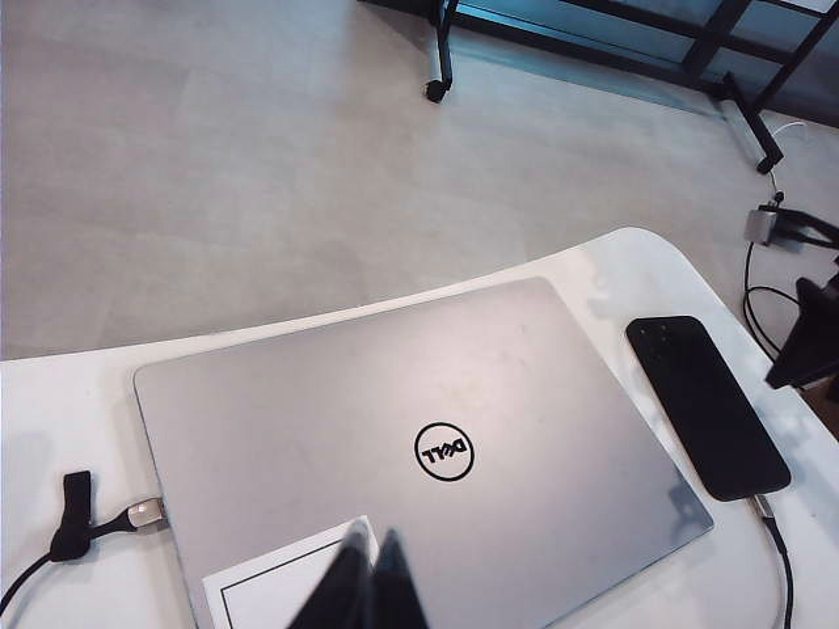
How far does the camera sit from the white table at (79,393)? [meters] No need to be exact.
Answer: 0.36 m.
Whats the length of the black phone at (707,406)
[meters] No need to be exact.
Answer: 0.16 m.
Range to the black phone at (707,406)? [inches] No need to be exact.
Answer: 19 in.
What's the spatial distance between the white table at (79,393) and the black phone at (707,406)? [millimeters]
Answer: 453 mm.
